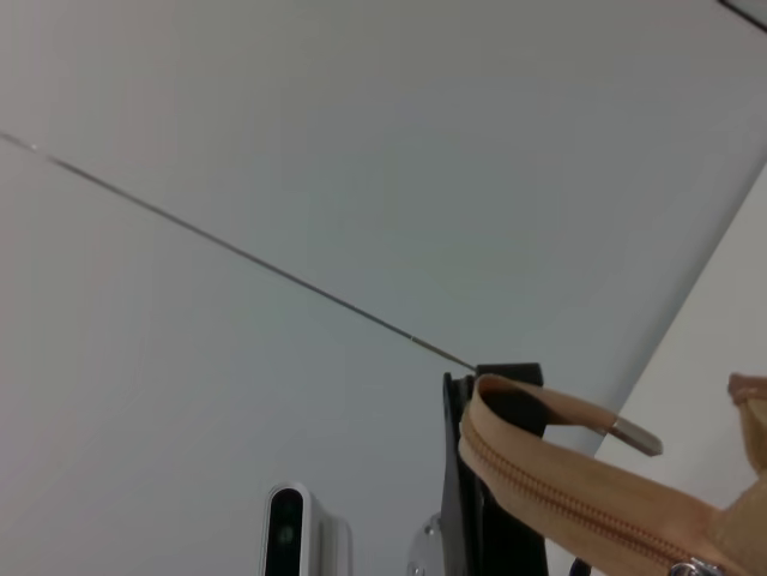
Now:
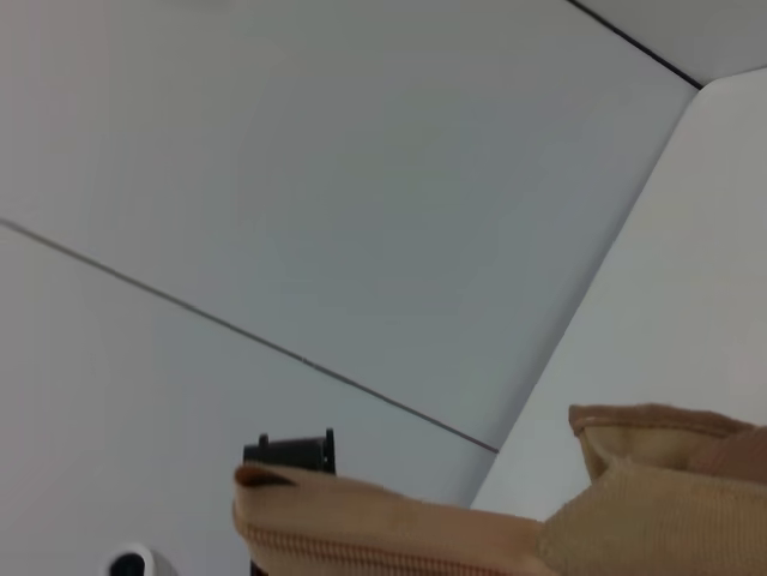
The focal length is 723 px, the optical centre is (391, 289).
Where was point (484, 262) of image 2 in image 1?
[594, 244]
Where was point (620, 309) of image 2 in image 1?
[737, 292]
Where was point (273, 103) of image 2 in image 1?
[388, 90]
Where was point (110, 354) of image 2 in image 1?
[237, 329]
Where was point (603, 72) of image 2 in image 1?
[722, 49]
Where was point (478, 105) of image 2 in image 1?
[591, 86]
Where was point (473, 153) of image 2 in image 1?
[585, 134]
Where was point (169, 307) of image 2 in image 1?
[289, 286]
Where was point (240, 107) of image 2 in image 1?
[356, 95]
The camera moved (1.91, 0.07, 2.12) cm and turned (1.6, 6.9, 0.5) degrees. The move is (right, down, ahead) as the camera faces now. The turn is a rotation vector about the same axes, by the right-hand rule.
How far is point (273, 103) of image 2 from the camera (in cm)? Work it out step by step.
Same point in image 1: (388, 90)
Lens distortion: small
Corrected for the turn = (388, 90) rotated by (-1.6, -6.9, -0.5) degrees = (299, 111)
Shift in x = 299 - 273 = 26 px
Pixels from centre = 299 - 391 = -92 px
Depth = (focal length * move right - pixels from centre * move ahead) / shift = (723 * 1.91 - (-92) * 2.12) / 26 = (1380.93 - (-195.04)) / 26 = 1575.97 / 26 = 60.6 cm
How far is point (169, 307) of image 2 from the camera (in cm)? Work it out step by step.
Same point in image 1: (289, 286)
Lens distortion: small
Corrected for the turn = (289, 286) rotated by (-1.6, -6.9, -0.5) degrees = (198, 308)
Shift in x = 198 - 169 = 29 px
Pixels from centre = 198 - 391 = -193 px
Depth = (focal length * move right - pixels from centre * move ahead) / shift = (723 * 1.91 - (-193) * 2.12) / 29 = (1380.93 - (-409.16)) / 29 = 1790.09 / 29 = 61.7 cm
